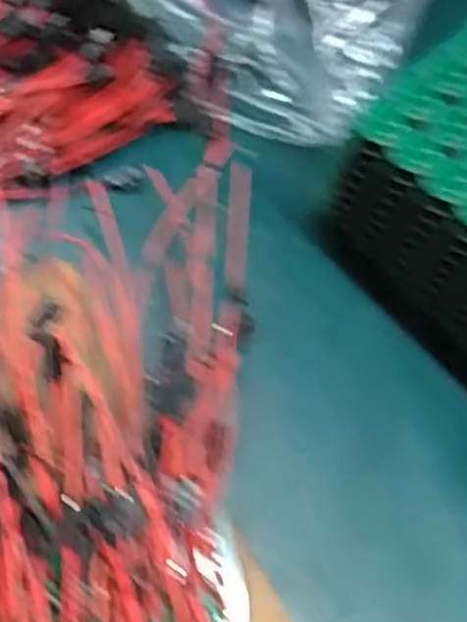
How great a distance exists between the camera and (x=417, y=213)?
13.08 inches

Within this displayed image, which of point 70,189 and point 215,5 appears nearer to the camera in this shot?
point 70,189

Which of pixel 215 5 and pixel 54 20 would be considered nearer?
pixel 54 20

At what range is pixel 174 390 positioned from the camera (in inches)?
11.63

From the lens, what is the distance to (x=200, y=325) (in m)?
0.31

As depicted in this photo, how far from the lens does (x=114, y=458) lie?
0.915ft

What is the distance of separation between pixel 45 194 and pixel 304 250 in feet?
0.46

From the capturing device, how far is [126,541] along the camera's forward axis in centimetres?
27.1

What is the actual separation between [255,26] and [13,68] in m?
0.13

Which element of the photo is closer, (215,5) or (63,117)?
(63,117)

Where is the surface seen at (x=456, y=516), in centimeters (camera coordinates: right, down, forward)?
(9.4, 8.9, 33.5)

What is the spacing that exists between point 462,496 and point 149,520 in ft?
0.48

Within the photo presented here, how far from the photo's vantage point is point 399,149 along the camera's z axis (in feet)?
1.07

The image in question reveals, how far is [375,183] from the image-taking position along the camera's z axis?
1.123 ft

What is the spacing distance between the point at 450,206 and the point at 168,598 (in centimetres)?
19.3

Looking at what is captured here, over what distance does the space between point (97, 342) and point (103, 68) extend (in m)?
0.17

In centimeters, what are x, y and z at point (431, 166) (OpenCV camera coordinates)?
(8.0, -6.1, 32.3)

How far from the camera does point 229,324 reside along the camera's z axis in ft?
1.02

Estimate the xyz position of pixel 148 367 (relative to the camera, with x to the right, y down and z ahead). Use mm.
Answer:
(-35, 23, 297)

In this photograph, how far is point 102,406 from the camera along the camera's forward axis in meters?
0.28

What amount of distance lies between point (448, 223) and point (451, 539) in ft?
0.44
